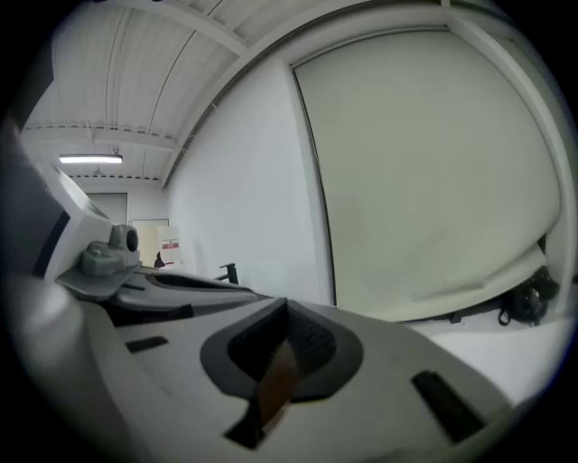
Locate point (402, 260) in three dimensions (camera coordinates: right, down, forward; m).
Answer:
(0.495, 0.137, 0.497)

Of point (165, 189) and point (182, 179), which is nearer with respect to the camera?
point (182, 179)

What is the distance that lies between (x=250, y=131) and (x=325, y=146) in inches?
20.39

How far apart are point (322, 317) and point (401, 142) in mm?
760

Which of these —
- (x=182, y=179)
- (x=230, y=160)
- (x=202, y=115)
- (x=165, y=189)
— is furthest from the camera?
(x=165, y=189)

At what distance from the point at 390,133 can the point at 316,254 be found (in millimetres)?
673

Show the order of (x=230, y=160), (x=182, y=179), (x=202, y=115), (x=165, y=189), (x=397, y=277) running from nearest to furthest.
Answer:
(x=397, y=277)
(x=230, y=160)
(x=202, y=115)
(x=182, y=179)
(x=165, y=189)

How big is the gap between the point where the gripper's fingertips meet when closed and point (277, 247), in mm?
605

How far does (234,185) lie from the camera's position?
89.6cm

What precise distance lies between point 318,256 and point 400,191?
1.537ft

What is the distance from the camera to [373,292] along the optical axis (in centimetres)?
57.3

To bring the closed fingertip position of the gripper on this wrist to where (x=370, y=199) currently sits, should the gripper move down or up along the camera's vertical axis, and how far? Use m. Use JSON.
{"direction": "up", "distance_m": 0.193}

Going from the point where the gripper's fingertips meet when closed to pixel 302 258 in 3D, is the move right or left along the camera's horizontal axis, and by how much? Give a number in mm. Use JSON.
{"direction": "right", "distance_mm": 67}

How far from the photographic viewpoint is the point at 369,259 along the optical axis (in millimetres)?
583

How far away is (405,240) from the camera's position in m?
0.487

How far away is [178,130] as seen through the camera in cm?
139.4

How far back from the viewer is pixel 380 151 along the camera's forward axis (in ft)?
1.685

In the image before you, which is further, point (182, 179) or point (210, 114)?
point (182, 179)

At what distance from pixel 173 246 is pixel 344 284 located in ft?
5.375

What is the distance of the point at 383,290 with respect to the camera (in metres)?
0.546

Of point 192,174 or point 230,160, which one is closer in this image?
point 230,160

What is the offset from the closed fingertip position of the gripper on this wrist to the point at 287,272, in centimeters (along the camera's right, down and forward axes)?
(-0.6, 16.6, 57.6)

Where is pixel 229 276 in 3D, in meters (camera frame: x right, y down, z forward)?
(-0.331, 0.254, 0.693)

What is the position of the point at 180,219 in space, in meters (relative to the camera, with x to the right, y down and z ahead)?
(-1.746, -0.169, 1.823)

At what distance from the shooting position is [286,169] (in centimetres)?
64.6

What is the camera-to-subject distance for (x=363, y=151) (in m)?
0.559

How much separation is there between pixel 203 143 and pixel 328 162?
146.1 centimetres
